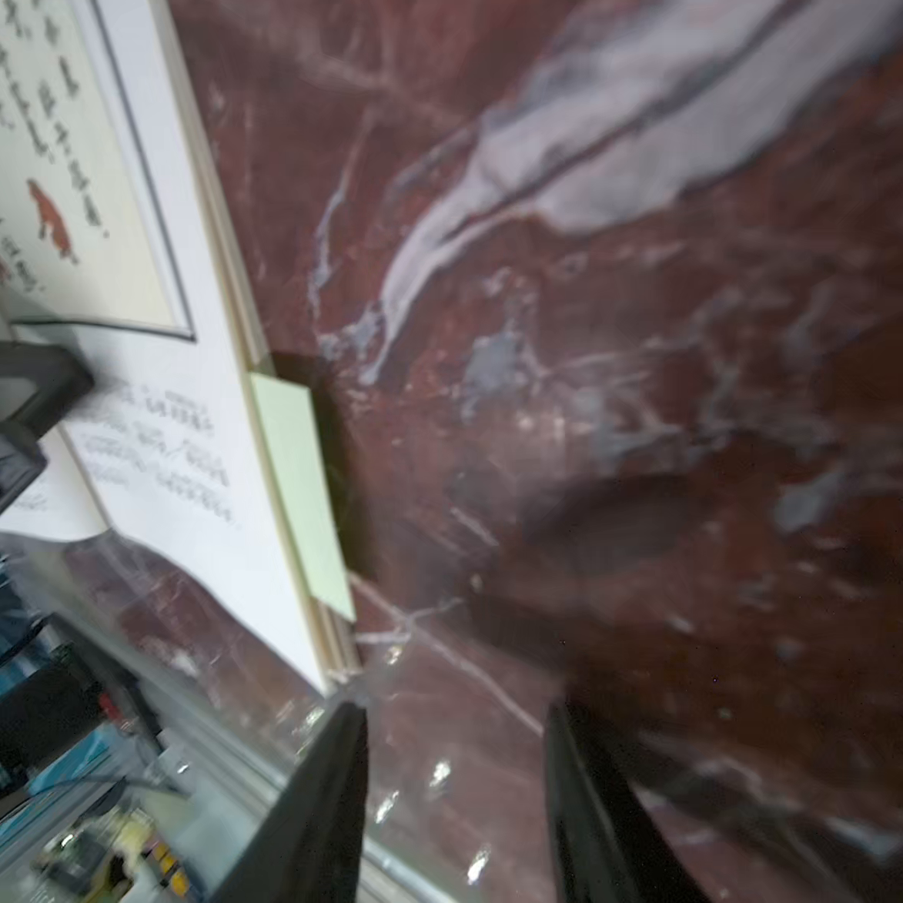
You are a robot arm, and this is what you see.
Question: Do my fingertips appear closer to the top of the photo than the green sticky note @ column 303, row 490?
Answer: no

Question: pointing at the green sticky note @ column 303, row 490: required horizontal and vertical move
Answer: left 3.5 centimetres, then up 2.5 centimetres

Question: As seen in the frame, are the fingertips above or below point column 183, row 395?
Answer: below

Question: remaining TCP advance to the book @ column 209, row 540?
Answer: 6.9 centimetres

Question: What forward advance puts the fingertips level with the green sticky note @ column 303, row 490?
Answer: 3.6 centimetres

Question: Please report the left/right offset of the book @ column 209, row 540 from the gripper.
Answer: left 7.9 centimetres

